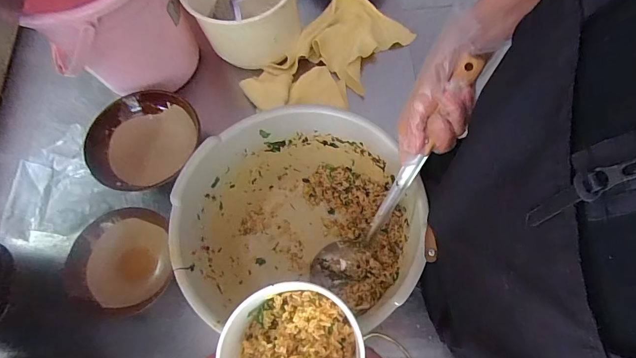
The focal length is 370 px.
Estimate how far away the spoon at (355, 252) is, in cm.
45.2
